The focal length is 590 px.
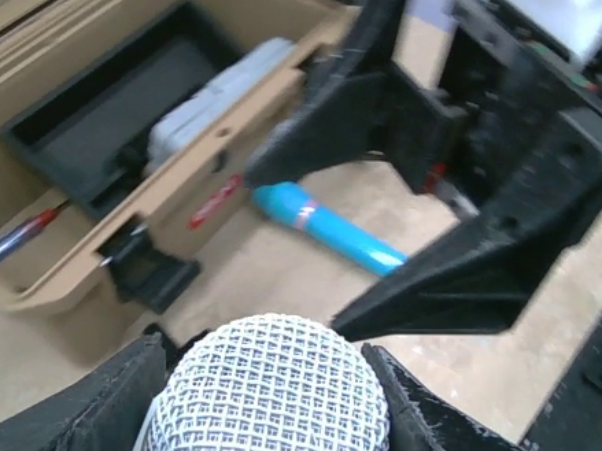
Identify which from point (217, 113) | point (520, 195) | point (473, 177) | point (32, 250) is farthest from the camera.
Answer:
point (32, 250)

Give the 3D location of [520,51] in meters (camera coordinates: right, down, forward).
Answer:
(0.078, -0.061, 0.212)

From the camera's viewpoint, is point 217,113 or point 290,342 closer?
point 290,342

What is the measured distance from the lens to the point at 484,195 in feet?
0.869

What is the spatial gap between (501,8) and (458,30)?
23mm

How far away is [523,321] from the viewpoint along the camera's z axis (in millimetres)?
605

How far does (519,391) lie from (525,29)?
0.429m

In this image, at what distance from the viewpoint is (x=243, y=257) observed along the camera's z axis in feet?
2.099

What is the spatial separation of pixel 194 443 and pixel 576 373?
562 mm

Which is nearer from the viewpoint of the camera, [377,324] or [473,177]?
[377,324]

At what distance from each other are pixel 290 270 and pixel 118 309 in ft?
0.614

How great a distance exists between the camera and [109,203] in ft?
2.043

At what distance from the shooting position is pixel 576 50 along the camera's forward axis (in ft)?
0.693

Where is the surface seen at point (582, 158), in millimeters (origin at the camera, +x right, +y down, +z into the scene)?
(87, -21, 185)

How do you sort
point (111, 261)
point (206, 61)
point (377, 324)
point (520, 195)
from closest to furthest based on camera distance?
point (520, 195)
point (377, 324)
point (111, 261)
point (206, 61)

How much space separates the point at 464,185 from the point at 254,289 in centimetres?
37.5

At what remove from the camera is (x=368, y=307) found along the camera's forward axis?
223 mm

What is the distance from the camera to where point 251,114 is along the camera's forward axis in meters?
0.523

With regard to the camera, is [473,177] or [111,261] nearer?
[473,177]

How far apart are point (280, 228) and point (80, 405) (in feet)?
1.861

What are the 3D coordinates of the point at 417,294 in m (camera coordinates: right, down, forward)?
(0.044, 0.026, 0.221)

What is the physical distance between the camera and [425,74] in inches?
32.37

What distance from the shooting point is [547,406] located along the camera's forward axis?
1.802ft
